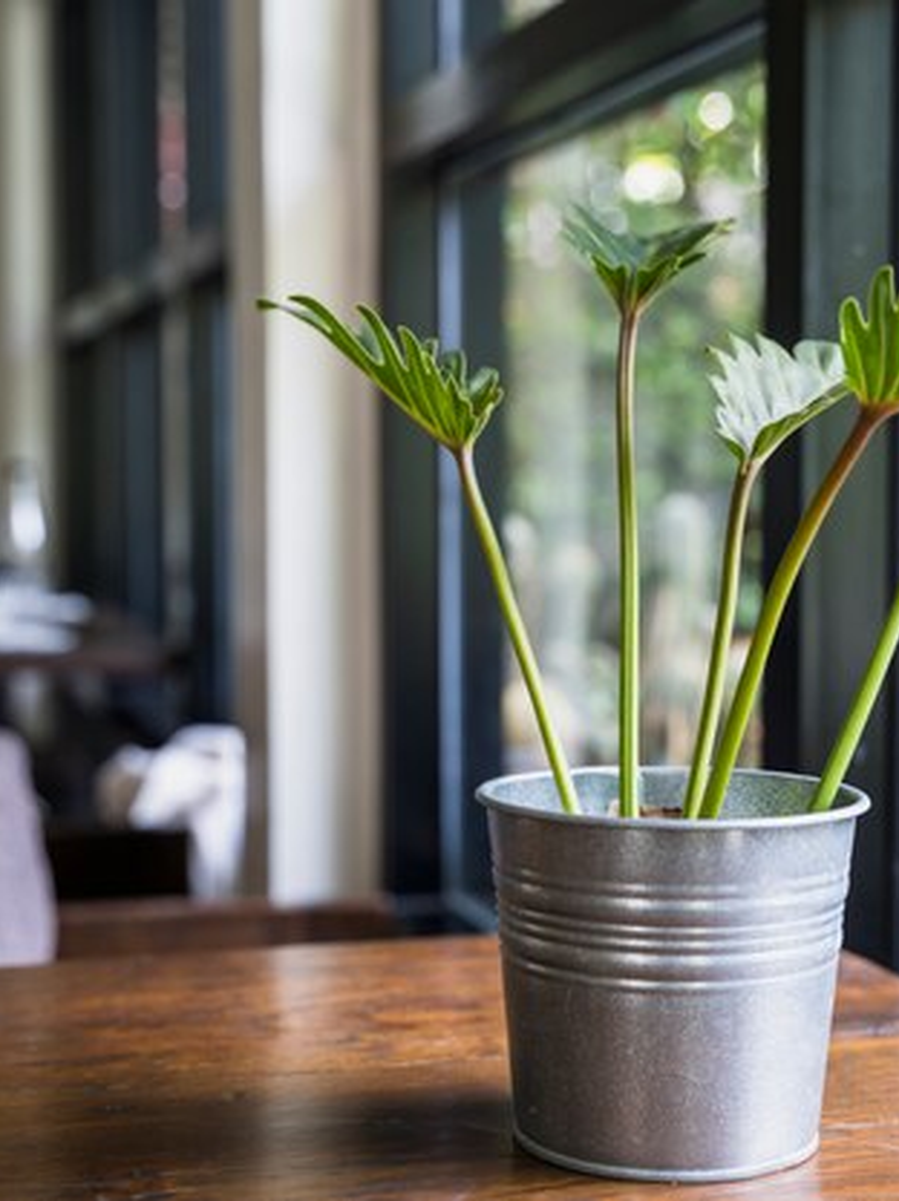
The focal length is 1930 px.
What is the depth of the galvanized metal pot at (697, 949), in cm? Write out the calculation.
Edges: (672, 768), (672, 1182)
Physical size ≈ 17.9 cm
Apparent size = 1182 − 768 = 414 px
Distance = focal length × physical size ÷ apparent size = 1930 × 17.9 ÷ 414 = 83.4 cm
